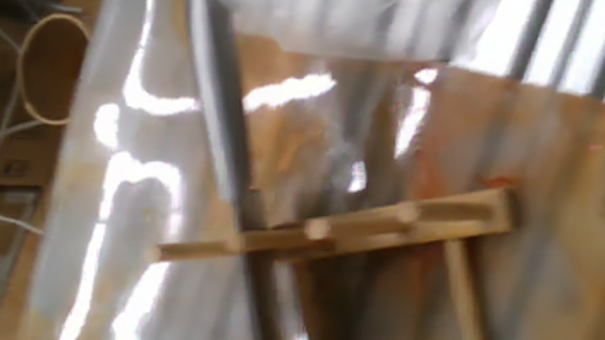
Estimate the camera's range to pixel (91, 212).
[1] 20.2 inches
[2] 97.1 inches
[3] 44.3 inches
1
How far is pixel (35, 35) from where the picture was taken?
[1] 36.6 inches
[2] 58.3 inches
2
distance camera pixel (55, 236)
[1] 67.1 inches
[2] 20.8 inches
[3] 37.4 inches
2
